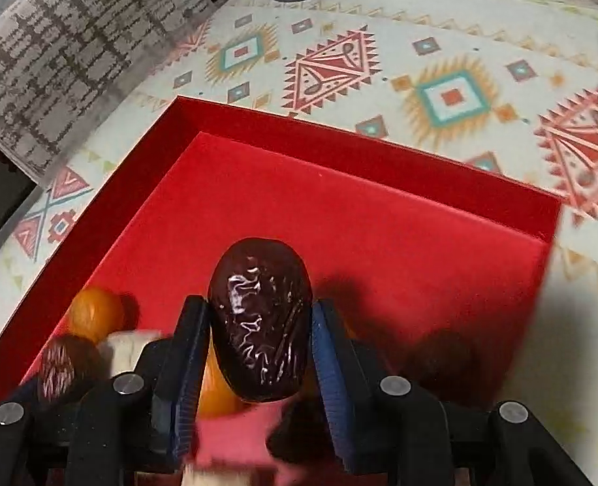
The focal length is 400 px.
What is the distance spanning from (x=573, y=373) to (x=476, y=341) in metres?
0.049

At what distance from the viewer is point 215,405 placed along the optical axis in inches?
6.00

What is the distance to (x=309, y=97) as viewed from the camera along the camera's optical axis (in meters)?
0.257

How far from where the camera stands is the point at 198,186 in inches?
9.56

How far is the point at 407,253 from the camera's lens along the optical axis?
0.599 feet

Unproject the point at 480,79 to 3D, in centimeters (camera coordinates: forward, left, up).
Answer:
(22.1, -11.8, 10.0)

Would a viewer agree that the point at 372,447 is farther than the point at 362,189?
No

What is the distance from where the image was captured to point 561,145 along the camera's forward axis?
0.184 m

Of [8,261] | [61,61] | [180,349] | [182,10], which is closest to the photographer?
[180,349]

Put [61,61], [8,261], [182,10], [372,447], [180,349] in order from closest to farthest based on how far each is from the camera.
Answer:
[372,447]
[180,349]
[8,261]
[61,61]
[182,10]

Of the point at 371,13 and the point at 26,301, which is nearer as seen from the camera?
the point at 26,301

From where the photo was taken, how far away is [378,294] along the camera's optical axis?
7.01 inches

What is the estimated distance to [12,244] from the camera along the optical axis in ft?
0.936

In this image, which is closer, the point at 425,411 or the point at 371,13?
the point at 425,411

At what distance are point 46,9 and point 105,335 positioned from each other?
1.542 feet

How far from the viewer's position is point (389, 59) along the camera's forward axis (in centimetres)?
25.3

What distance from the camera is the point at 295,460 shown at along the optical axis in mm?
138

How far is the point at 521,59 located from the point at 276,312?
9.25 inches

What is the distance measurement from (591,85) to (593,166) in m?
0.068

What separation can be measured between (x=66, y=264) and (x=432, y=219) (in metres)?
0.209

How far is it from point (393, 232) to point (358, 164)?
39 mm

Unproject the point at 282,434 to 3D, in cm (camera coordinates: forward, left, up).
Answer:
(13.9, 0.5, -7.2)

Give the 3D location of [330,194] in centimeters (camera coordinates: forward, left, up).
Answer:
(21.0, -1.7, 2.5)
